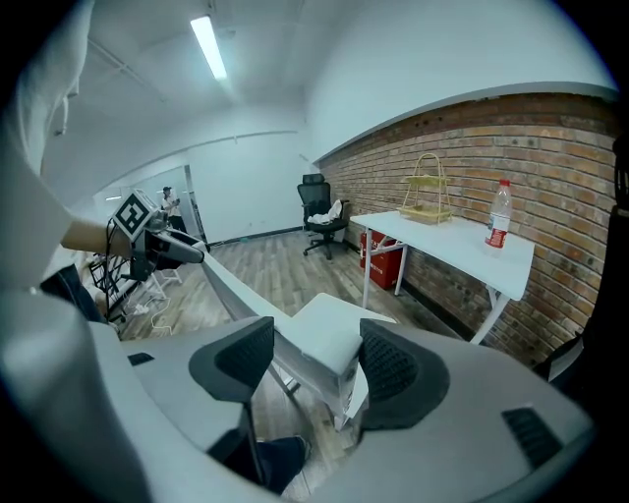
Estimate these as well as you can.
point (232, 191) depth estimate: 263 cm
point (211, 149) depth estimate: 225 cm
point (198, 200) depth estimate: 250 cm
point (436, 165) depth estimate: 74 cm
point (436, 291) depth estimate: 91 cm
